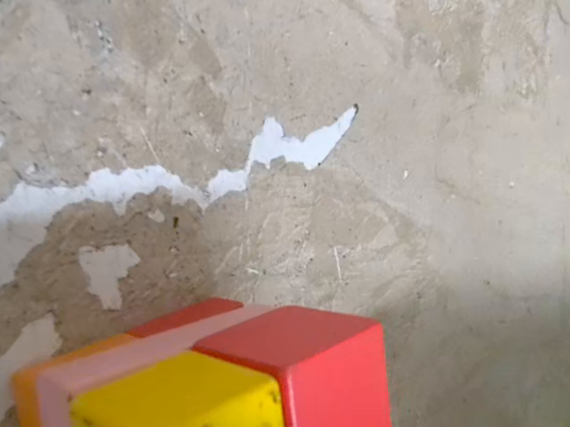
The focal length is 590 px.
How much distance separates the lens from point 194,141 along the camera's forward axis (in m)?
0.164

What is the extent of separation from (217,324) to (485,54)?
20.0 cm

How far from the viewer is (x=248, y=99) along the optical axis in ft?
0.586

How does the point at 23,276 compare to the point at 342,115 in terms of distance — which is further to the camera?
the point at 342,115

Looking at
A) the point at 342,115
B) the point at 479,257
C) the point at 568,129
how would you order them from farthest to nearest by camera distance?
the point at 568,129 → the point at 479,257 → the point at 342,115

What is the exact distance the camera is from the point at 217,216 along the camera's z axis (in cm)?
16.9

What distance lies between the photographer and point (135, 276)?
150 millimetres

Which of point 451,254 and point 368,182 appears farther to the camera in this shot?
point 451,254

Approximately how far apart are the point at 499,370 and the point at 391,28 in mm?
167

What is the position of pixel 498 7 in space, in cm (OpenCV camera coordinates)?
(10.0, -8.9, 28.9)

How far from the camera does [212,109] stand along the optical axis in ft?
0.553

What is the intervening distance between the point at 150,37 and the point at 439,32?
14.1 cm

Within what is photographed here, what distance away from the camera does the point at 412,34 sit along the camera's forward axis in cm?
23.8

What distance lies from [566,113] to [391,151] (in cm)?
17.2

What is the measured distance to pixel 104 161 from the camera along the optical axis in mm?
145

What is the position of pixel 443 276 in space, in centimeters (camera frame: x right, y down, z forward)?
(6.8, 2.6, 25.6)

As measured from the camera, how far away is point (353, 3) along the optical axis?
21.4 centimetres

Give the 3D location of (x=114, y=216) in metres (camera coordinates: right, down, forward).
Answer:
(-0.043, 0.001, 0.146)

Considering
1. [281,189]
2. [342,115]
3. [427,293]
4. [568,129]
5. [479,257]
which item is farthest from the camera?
[568,129]

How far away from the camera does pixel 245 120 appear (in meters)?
0.177

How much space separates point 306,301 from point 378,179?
0.180ft

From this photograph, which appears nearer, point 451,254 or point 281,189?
point 281,189

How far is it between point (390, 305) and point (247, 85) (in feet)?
0.327
